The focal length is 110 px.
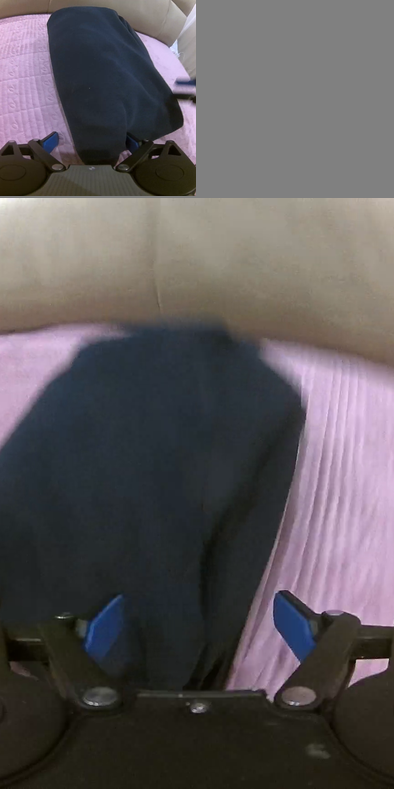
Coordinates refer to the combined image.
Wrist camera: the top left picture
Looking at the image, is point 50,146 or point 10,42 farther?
point 10,42

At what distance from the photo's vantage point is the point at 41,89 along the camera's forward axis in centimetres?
16.1

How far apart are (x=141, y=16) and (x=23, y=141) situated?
0.623 meters

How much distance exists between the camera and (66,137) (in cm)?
14.3

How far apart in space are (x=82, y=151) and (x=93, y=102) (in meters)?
0.051

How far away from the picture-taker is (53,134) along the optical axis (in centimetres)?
11.0

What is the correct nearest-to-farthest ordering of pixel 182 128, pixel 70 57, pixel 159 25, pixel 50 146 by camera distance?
pixel 50 146
pixel 70 57
pixel 182 128
pixel 159 25

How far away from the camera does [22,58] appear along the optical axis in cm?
17.3

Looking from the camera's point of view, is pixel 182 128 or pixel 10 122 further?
pixel 182 128

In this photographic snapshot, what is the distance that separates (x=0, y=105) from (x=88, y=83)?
0.140 metres

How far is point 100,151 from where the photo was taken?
0.329ft

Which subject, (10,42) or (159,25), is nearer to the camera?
(10,42)

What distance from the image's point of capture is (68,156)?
13.2 centimetres

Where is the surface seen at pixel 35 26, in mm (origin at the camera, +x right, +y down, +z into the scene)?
(-169, -204, 228)

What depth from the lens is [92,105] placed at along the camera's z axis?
0.364ft

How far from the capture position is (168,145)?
71 millimetres

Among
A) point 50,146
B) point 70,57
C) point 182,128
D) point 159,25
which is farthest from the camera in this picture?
point 159,25

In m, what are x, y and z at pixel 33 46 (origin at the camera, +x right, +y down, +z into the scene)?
(-0.137, -0.117, 0.197)

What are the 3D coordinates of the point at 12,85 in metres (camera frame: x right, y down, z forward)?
(-0.140, -0.023, 0.143)

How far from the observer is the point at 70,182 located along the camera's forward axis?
0.137 feet

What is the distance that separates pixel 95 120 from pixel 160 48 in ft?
2.118

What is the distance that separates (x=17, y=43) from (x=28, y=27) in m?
0.079

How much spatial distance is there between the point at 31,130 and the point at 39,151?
0.079m
